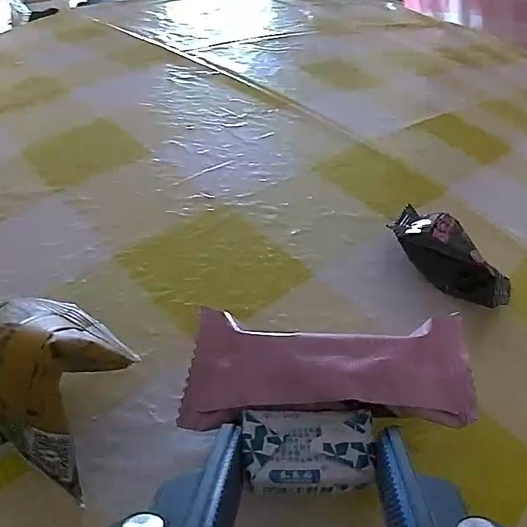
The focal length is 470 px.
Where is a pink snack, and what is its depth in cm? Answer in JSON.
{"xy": [416, 373], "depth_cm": 12.8}
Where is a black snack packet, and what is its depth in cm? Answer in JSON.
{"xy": [433, 240], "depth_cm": 17.8}
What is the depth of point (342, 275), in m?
0.184
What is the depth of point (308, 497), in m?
0.125
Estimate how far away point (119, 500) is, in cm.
11.4
